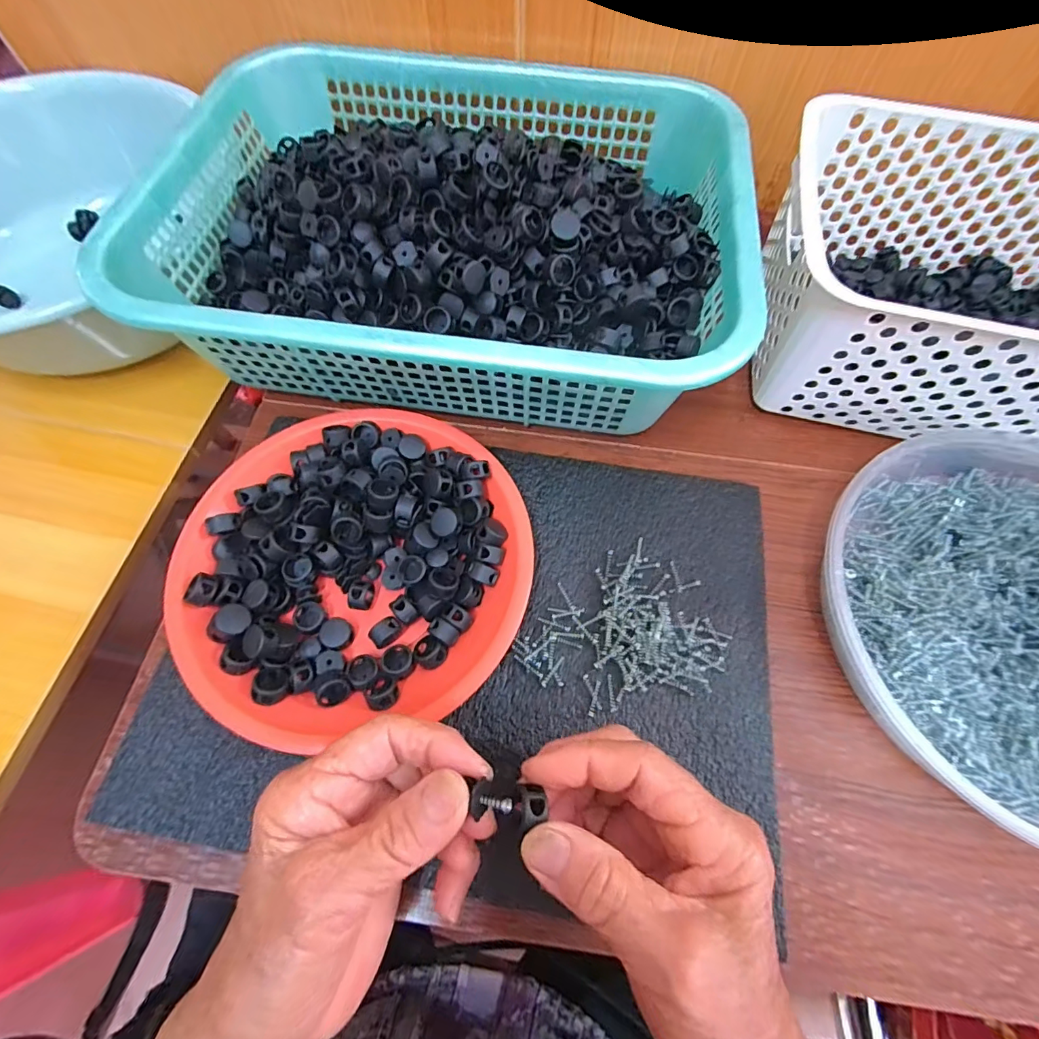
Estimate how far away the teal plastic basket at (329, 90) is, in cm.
34.0
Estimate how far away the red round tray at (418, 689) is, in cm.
27.5
